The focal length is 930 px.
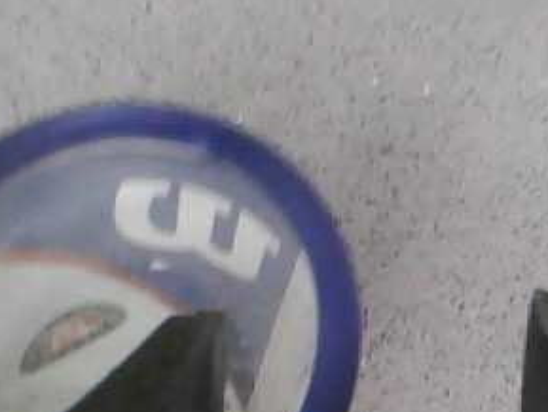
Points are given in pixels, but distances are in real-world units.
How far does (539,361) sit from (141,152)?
0.318 ft

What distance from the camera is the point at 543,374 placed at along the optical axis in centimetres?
10.8

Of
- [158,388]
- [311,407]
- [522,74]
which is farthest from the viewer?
[522,74]

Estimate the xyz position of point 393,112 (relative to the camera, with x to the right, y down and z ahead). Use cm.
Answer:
(5.3, -4.1, 40.7)

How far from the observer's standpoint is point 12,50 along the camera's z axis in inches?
15.70

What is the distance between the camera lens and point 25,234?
177 millimetres

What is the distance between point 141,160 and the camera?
7.16 inches

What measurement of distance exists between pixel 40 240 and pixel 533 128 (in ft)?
0.942

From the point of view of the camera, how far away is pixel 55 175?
0.180 metres

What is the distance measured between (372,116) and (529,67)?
0.082 meters

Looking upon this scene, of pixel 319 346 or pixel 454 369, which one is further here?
pixel 454 369

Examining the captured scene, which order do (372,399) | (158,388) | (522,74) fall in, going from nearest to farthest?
(158,388), (372,399), (522,74)

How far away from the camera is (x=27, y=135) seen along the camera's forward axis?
180mm

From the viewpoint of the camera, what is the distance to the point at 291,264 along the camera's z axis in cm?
17.8

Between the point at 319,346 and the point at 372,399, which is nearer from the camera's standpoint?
the point at 319,346

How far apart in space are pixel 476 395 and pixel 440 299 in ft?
0.134

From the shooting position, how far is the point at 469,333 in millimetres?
376

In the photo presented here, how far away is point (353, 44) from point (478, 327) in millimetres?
138

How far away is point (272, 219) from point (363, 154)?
0.735 ft

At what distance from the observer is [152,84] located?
1.313ft

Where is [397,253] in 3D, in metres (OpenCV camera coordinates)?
(0.051, 0.020, 0.385)

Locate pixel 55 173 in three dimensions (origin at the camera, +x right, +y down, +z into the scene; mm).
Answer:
(-40, -6, 180)

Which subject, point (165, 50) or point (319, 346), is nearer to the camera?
point (319, 346)
